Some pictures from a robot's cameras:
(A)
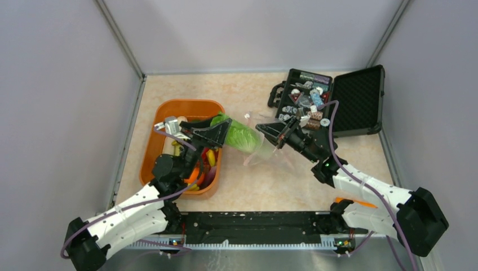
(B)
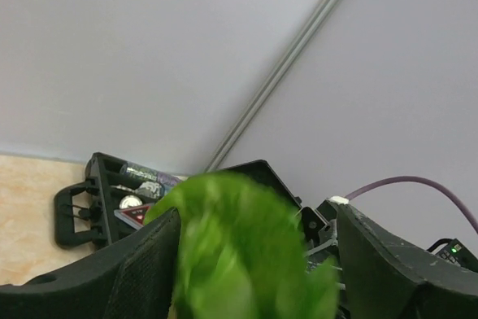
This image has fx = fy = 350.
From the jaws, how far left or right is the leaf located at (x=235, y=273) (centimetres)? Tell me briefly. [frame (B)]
Probably 0.9 cm left.
